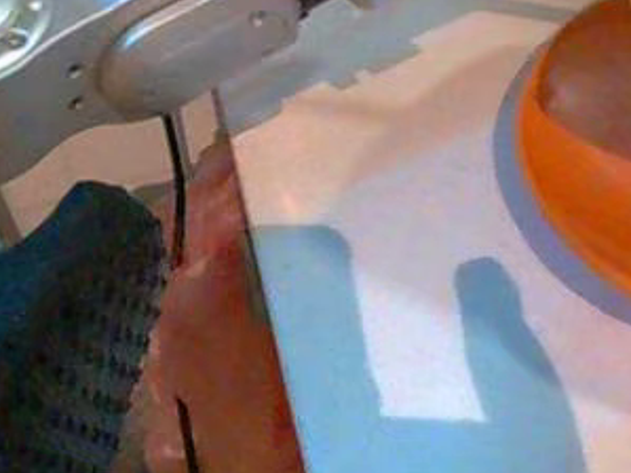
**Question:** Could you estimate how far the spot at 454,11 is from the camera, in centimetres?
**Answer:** That's 40.7cm.

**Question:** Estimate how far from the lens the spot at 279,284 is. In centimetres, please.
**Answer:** Its depth is about 26.2cm.

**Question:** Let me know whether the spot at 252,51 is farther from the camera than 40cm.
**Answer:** nope

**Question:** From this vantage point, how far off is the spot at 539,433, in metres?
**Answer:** Somewhere near 0.191m.

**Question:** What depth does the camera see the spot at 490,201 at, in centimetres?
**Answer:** Somewhere near 26.8cm.

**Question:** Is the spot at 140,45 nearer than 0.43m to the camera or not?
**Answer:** yep

